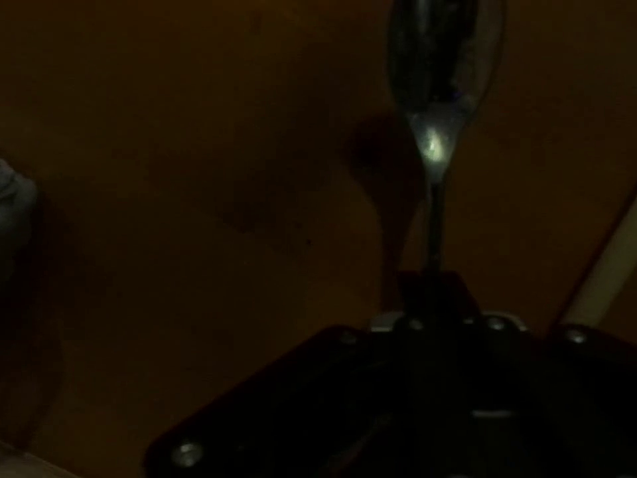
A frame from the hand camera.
> Out of the shiny metal spoon at (436,136) and the point at (287,269), which is closer in?
A: the shiny metal spoon at (436,136)
B: the point at (287,269)
A: the shiny metal spoon at (436,136)
> What's the distance to the point at (117,422) from the camera position?
A: 106 mm
B: 478 mm
C: 1018 mm
D: 225 mm
D: 225 mm
> Which has the larger depth value, the point at (304,324) or the point at (323,70)?
A: the point at (323,70)
B: the point at (304,324)
B: the point at (304,324)
> How much is the distance from the point at (323,70) to the shiny metal spoon at (436,136)?
A: 28 mm
B: 55 mm
C: 109 mm
D: 214 mm
B: 55 mm
